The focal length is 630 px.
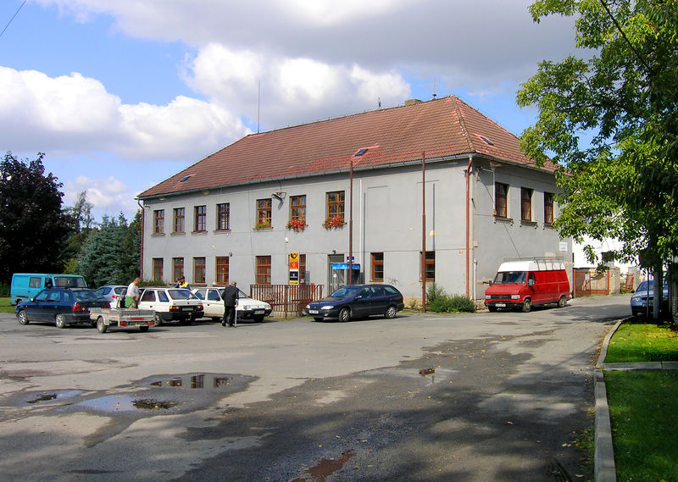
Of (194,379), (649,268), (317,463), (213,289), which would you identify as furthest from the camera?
(213,289)

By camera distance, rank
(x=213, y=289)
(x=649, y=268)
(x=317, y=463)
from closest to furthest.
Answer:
1. (x=317, y=463)
2. (x=649, y=268)
3. (x=213, y=289)

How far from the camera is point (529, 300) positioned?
91.8 ft

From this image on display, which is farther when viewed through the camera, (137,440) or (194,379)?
(194,379)

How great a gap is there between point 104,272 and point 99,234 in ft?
12.4

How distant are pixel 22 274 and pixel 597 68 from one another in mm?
30591

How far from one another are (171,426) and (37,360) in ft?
23.9

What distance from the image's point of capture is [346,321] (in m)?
24.9

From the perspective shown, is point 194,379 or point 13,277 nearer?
point 194,379

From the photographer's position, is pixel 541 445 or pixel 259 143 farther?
pixel 259 143

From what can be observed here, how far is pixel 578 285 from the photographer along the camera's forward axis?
38.8 metres

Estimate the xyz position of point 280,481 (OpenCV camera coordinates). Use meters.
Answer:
(-0.51, 2.10, 5.50)

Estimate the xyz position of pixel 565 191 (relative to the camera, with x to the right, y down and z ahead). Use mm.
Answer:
(7231, -1568, 20109)

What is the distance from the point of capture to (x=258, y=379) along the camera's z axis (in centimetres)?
1084

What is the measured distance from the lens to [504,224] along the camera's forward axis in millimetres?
31938

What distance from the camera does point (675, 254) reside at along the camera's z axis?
51.1ft

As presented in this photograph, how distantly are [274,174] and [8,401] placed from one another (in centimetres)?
2992

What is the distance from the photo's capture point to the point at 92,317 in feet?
67.8

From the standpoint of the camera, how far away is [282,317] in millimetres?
27828

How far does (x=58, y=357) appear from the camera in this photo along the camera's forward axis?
538 inches

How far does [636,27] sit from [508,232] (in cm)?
1639

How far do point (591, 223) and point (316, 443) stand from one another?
47.8 feet

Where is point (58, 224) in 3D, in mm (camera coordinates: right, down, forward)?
(-19606, -1183, 44000)
